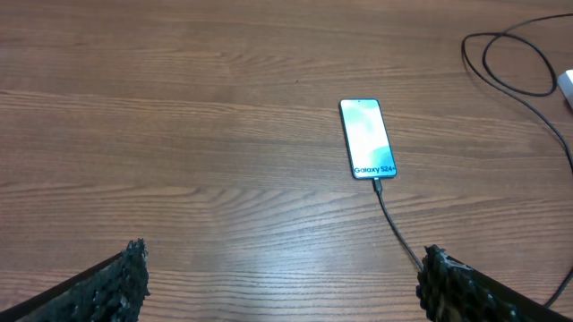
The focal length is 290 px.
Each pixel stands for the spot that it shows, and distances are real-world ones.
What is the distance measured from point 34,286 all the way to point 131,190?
160mm

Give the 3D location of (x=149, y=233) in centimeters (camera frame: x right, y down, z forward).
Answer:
(-19.5, 10.1, 41.0)

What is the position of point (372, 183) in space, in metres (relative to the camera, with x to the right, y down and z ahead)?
(0.139, 0.037, 0.479)

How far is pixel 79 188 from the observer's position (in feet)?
1.40

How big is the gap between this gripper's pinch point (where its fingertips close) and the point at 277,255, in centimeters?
33.5

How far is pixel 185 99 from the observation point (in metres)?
0.51

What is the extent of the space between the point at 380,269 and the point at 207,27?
557 millimetres

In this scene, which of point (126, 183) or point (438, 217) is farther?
point (438, 217)

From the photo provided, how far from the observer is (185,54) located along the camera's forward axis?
1.834 feet

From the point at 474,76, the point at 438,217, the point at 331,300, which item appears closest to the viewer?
the point at 331,300

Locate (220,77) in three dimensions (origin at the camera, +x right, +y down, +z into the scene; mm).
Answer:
(-125, -157, 543)

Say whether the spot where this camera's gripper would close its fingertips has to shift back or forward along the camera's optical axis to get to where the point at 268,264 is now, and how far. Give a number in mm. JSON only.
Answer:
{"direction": "forward", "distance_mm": 313}

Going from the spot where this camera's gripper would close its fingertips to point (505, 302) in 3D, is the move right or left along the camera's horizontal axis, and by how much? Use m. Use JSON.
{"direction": "right", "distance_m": 0.048}

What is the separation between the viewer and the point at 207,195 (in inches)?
17.41

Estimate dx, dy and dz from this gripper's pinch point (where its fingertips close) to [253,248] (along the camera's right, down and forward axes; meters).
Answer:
(-0.047, 0.090, 0.321)

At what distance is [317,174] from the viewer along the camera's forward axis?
476mm

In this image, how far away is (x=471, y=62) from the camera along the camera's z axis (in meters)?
0.63

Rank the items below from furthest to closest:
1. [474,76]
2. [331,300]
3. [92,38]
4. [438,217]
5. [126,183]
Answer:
[474,76] → [92,38] → [438,217] → [126,183] → [331,300]

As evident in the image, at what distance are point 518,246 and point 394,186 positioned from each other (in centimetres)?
21.5

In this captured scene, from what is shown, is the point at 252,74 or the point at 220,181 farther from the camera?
the point at 252,74

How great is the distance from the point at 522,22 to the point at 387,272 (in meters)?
0.73

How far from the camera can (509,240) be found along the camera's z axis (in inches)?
18.20

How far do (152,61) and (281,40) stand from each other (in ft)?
0.84

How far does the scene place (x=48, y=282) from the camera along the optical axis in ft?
1.22

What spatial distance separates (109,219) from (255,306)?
0.24 m

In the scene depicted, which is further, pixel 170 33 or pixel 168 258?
pixel 170 33

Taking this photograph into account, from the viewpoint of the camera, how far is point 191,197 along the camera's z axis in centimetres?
43.8
